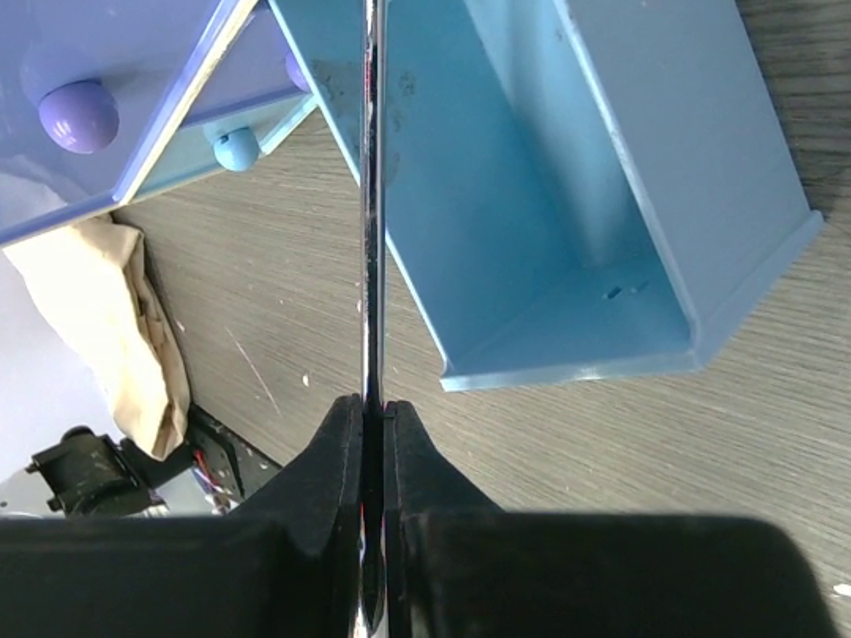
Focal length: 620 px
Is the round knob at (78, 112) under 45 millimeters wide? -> yes
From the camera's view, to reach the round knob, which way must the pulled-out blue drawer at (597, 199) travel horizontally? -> left
